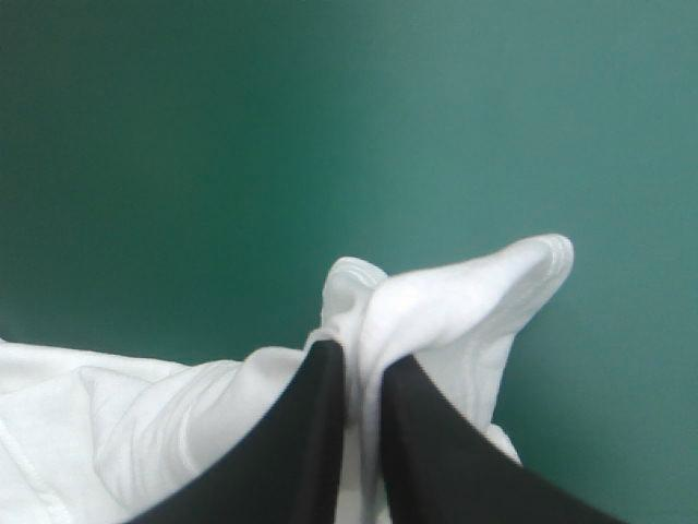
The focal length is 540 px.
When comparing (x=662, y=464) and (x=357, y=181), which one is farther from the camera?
(x=357, y=181)

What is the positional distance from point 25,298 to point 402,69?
196 millimetres

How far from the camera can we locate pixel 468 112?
0.720 feet

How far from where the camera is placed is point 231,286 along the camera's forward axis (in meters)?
0.224

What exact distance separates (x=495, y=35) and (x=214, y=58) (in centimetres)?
12.7

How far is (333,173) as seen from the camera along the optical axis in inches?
8.92

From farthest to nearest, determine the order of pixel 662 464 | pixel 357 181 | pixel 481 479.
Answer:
1. pixel 357 181
2. pixel 662 464
3. pixel 481 479

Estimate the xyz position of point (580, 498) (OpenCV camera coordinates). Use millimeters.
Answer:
(77, 87, 180)

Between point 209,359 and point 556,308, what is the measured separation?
135 millimetres

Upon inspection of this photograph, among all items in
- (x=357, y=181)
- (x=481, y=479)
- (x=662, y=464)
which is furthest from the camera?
(x=357, y=181)

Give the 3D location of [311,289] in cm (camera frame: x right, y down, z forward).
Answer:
(-1.5, 2.1, 21.6)

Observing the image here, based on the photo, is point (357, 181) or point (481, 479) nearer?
point (481, 479)

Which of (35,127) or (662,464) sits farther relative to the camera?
(35,127)

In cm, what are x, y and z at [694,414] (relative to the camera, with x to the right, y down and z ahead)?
(11.3, 5.8, 17.8)

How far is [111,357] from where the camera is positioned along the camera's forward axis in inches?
8.97

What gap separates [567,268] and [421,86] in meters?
0.094

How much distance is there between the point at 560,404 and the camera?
18.7cm

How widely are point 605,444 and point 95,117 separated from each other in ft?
0.835

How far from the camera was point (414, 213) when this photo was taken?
8.46 inches

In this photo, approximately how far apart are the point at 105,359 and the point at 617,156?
0.219m

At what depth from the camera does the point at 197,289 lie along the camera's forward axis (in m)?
0.228

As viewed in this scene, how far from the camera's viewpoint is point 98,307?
0.236 m

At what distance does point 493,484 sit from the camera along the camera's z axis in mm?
67
